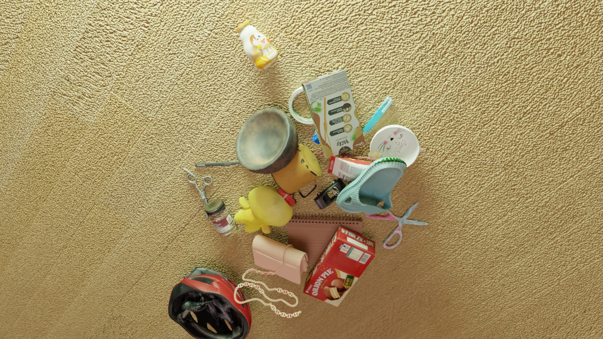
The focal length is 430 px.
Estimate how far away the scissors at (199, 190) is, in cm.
122.2
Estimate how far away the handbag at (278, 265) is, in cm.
118.4
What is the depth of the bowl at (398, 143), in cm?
104.3
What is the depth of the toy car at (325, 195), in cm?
112.9
